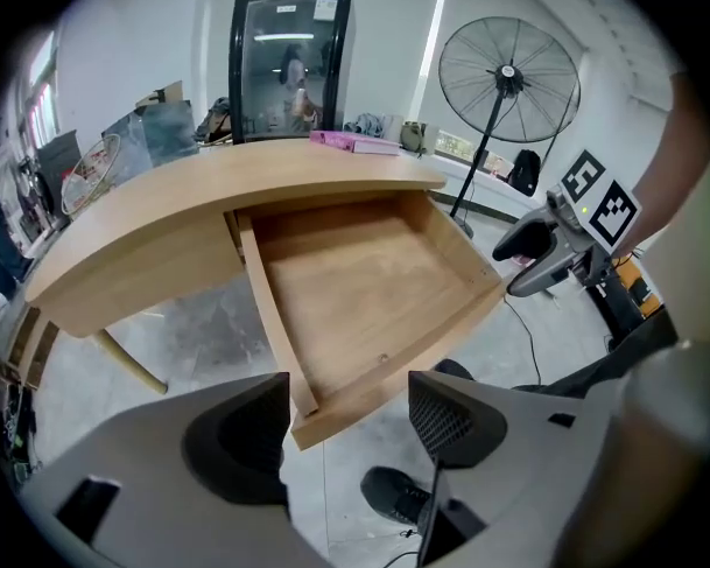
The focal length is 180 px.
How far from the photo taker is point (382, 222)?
0.348 m

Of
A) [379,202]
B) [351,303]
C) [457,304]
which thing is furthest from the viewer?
[379,202]

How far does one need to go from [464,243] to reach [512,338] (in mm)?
662

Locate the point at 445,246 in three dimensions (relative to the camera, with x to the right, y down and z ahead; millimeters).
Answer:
(180, -75, 324)

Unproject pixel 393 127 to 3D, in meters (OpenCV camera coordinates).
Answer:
(0.283, -1.170, 1.050)

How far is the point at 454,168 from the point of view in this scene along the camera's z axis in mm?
1258

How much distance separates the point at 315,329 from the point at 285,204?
222 mm

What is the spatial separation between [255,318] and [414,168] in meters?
0.616

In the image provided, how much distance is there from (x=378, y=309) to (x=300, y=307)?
105 mm

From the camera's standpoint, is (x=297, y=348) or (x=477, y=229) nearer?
(x=297, y=348)

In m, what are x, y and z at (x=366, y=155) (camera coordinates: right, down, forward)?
(0.025, -0.287, 0.343)

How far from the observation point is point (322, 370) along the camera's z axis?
185mm

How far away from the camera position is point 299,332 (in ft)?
0.662

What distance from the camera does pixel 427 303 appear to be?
264 millimetres

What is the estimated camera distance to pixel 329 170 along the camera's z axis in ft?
0.717

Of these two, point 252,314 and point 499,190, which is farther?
point 499,190

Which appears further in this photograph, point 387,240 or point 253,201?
point 387,240

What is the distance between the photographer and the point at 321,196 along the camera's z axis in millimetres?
309

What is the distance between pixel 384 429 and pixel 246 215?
543mm

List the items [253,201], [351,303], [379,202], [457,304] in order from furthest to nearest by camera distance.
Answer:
[379,202], [457,304], [351,303], [253,201]

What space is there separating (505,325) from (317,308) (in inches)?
33.61

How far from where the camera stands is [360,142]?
337 mm

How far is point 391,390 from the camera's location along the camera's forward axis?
0.423 feet
